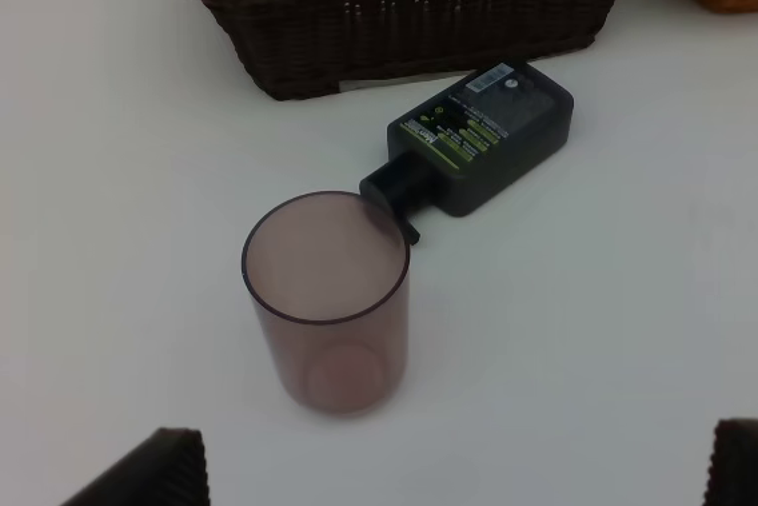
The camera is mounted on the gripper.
If the picture were rotated 90 degrees clockwise, would the translucent mauve cup appear above or below the dark green-black bottle located at (474, 136)? Return JSON. Answer: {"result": "above"}
Reading the scene right to left like a line of text, which comes first, the dark green-black bottle located at (474, 136) or the translucent mauve cup? Return JSON. Answer: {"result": "the dark green-black bottle"}
